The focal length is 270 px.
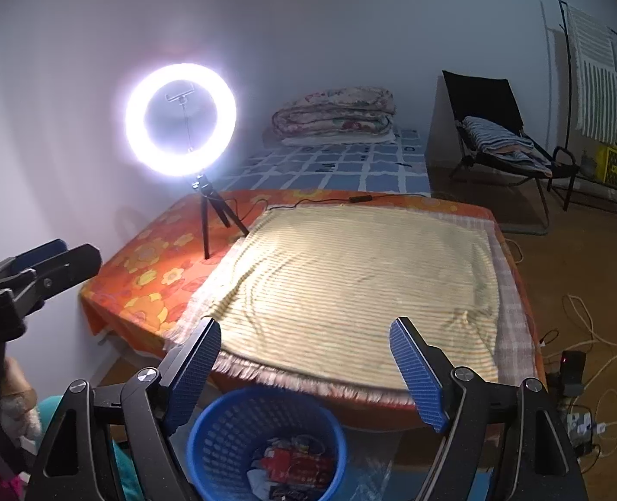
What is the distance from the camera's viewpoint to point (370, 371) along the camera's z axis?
0.345 metres

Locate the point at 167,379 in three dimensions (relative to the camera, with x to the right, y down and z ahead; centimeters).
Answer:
(-4.7, 4.4, 7.3)

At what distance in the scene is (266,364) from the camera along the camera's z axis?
1.239 ft

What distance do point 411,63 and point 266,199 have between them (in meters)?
1.505

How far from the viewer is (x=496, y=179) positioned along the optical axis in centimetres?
153.7

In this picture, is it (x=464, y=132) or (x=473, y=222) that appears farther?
(x=464, y=132)

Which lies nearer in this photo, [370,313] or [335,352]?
[335,352]

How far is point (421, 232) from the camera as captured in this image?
588mm

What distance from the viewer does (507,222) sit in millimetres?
1117

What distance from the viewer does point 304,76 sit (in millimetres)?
1668

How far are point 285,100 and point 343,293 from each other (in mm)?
1604

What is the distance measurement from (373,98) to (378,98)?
1.10 inches

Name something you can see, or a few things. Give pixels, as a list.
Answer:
- blue mesh basket (220,447)

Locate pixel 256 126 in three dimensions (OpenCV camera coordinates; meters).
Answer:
(-0.329, -0.783, 1.531)

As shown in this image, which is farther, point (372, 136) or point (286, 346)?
point (372, 136)

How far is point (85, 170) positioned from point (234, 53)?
3.952ft

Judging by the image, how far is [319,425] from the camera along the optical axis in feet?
1.336

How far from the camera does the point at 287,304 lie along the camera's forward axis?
471mm
